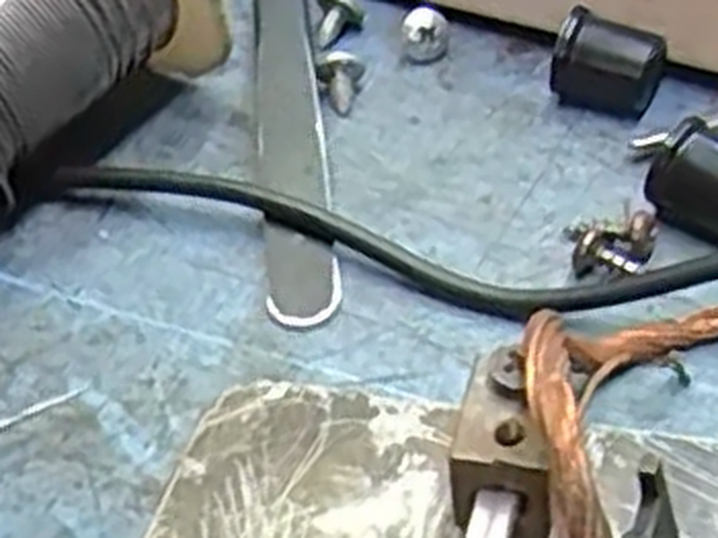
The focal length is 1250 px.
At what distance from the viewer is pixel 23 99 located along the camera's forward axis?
0.184 m

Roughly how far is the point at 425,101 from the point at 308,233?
0.038 metres

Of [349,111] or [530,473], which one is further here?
[349,111]

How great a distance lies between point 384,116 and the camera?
20.7 centimetres

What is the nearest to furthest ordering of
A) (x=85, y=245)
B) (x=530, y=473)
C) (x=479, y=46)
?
(x=530, y=473), (x=85, y=245), (x=479, y=46)

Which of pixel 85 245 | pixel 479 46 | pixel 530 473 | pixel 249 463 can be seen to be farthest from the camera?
pixel 479 46

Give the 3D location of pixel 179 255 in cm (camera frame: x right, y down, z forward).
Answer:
(-2.6, -0.2, 18.7)

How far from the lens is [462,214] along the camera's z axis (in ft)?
0.614

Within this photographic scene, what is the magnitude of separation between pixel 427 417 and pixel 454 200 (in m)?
0.046

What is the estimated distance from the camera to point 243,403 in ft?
0.520

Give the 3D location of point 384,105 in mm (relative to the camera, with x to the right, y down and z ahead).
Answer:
(4, -27, 208)

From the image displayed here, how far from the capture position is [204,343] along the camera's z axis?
0.569 ft

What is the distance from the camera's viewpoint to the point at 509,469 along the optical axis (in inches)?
5.18

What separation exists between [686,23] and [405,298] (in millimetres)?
64

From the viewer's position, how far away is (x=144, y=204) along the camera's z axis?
0.194 m

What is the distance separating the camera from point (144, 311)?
17.9 centimetres

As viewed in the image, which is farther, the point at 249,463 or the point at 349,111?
the point at 349,111

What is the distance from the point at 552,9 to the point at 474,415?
95 millimetres

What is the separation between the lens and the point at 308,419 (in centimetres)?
15.6

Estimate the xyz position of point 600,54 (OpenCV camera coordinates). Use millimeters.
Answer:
(38, -34, 194)

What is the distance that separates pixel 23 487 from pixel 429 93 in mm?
91

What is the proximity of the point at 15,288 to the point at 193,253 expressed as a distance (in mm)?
25
